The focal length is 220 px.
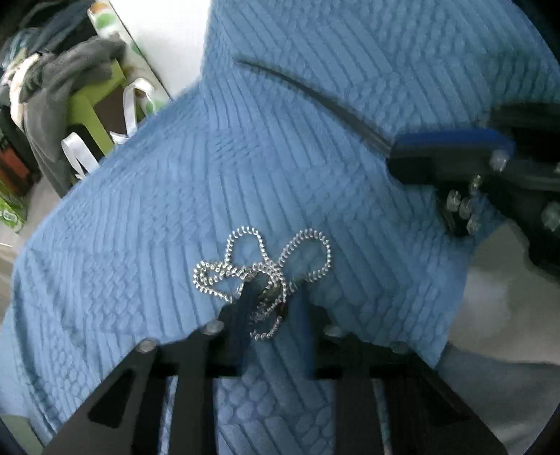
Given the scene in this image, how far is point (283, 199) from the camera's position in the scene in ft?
0.557

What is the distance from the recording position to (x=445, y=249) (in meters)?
0.148

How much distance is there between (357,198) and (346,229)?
0.100ft

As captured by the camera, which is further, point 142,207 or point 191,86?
point 191,86

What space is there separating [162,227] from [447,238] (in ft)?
0.765

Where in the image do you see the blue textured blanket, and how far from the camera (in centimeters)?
(152,211), 15.7 centimeters

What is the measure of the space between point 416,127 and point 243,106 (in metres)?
0.159

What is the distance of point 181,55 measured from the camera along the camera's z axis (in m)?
0.361

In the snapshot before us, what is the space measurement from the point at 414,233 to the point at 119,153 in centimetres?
30.0

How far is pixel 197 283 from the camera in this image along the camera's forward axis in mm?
132

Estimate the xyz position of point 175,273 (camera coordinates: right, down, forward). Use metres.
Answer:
(-0.070, 0.031, 0.134)

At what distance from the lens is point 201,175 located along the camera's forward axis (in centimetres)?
17.8

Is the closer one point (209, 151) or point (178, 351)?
point (178, 351)

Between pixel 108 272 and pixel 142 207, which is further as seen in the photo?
pixel 142 207

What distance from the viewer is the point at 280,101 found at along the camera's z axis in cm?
17.7

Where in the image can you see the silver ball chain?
(263,271)

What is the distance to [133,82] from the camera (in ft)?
1.447

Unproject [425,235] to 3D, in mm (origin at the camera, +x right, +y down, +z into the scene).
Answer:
(121, 5, 155)

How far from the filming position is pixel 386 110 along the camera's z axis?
132mm
